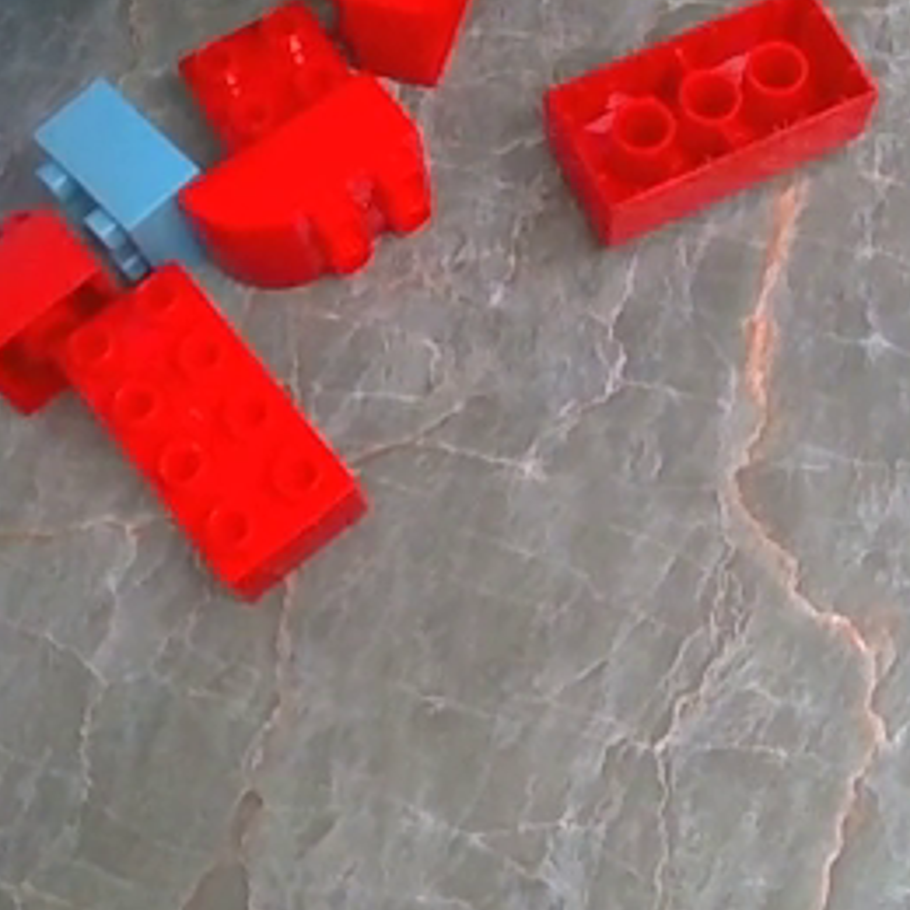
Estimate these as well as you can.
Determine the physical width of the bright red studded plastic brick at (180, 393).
31 mm
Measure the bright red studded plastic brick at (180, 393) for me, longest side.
64 mm
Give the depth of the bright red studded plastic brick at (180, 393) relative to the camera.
273 mm
